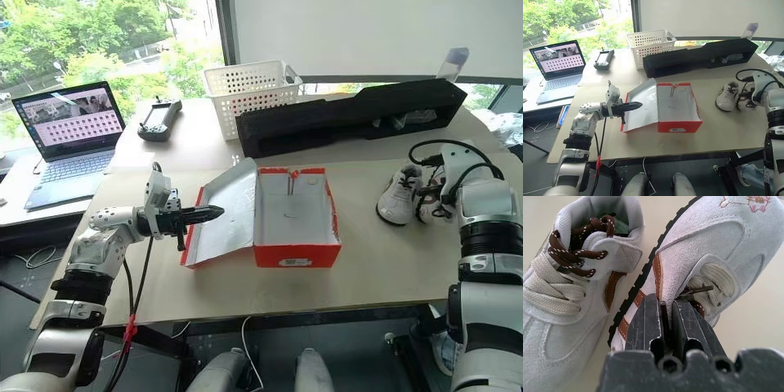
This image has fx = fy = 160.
1. Based on this photo, what's the distance between the shoes at (x=585, y=277) and the spot at pixel (x=602, y=311)?
My estimate is 3.8 centimeters.
2. Which sits closer to the camera, the spot at pixel (x=696, y=224) or the spot at pixel (x=569, y=334), in this frame?
The spot at pixel (x=696, y=224) is closer.
3. Determine the distance from the spot at pixel (x=696, y=224) to the spot at pixel (x=569, y=334).
Around 11.3 centimeters.
